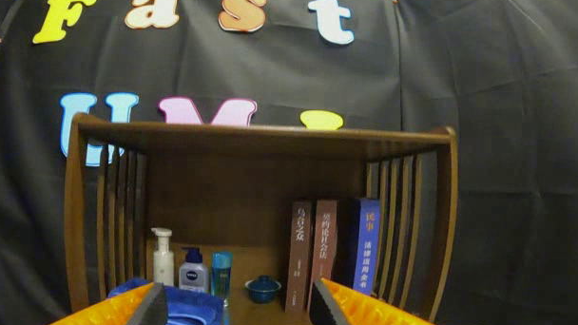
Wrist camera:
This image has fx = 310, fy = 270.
[request] Pick the nearer of the white pump bottle seen at [163, 258] and the wooden cabinet seen at [257, 231].
[reply] white pump bottle
[request] hey which is further back, the blue cloth seen at [187, 321] or the teal cup seen at [221, 276]
[reply] teal cup
[request] Need the farther of the spot at pixel [349, 32] and the small blue bowl seen at [263, 289] from the camera.
[reply] spot at pixel [349, 32]
[request] Say how far the wooden cabinet seen at [257, 231] is from the teal cup seen at [221, 276]. [cm] Leave out the unit.
[reply] 17.6
[request] does the spot at pixel [183, 30] sit further than 160 cm away from the lens
Yes or no?
[reply] No
[request] How much distance separates the camera from the spot at pixel [269, 81], in cm? Leave out the unit.
[reply] 112.7
